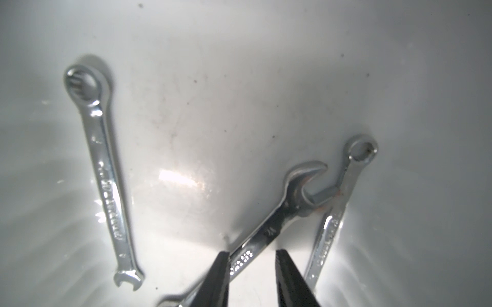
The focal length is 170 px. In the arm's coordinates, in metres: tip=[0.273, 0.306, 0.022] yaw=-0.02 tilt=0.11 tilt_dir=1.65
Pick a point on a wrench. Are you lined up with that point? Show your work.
Wrench: pixel (271, 226)
Going straight down, the gripper lands at: (248, 248)
Error right in the picture ≈ 0.012 m
Error up in the picture ≈ 0.014 m
Picture right, in the arm's axes = (cos(yaw), sin(yaw)) = (cos(-0.02), sin(-0.02)) = (1.000, -0.020)
Picture up, in the arm's axes = (-sin(yaw), cos(yaw)) = (0.020, 1.000)
Move = error right * picture right + error up * picture up = 0.012 * (1.000, -0.020) + 0.014 * (0.020, 1.000) = (0.012, 0.014) m
Goal = tip + move = (0.273, 0.306) + (0.012, 0.014) = (0.285, 0.320) m
Distance to move = sqrt(0.012^2 + 0.014^2) = 0.018 m
Lined up (within 0.02 m)? 0.018 < 0.02, so yes
